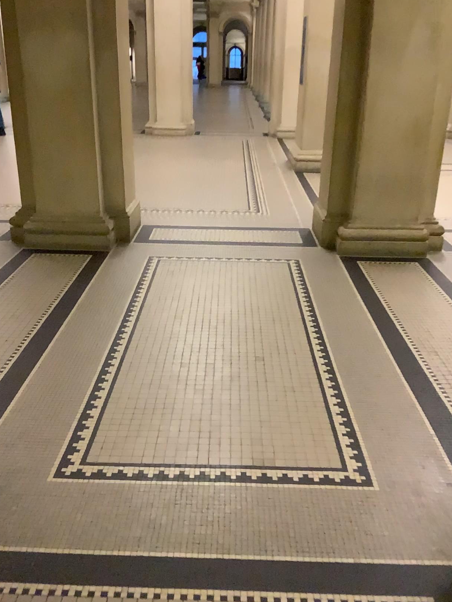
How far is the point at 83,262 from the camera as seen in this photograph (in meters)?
4.56

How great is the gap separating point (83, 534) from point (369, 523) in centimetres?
97

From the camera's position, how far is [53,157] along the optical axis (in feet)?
15.5

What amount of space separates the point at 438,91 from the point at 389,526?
3590mm

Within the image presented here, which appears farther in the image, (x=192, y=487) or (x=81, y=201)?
(x=81, y=201)

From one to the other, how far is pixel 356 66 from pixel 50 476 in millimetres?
3749

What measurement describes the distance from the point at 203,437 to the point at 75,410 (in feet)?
2.02

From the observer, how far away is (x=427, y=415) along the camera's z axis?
8.76ft

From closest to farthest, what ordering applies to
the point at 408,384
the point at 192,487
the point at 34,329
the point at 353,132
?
the point at 192,487
the point at 408,384
the point at 34,329
the point at 353,132

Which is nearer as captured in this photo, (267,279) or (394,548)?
(394,548)

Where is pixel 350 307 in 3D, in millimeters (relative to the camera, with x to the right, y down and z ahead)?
(810, 41, 3850)

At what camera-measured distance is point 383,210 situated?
4.86m

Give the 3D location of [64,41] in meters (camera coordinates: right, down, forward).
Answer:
(-1.23, -1.98, 4.42)

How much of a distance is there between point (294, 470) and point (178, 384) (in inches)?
32.2

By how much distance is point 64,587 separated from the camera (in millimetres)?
1772

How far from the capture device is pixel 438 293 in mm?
4100

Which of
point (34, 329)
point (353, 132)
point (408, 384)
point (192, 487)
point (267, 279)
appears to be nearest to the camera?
point (192, 487)

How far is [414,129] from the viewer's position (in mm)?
4600

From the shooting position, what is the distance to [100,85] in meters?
4.69

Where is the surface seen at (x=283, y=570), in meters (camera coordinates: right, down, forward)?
(0.18, 0.84, 1.86)

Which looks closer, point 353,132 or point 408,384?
point 408,384

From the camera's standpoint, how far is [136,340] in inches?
131

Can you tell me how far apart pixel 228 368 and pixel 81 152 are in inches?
103
